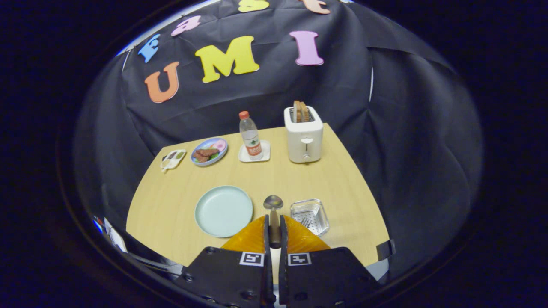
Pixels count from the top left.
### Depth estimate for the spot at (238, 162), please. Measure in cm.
~57.0 centimeters

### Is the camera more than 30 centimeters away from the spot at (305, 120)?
Yes

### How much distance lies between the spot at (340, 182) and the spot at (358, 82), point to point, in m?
~0.739 meters

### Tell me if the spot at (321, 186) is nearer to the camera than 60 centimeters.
Yes

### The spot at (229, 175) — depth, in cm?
~51.8 centimeters

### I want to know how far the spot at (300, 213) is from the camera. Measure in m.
~0.351 meters

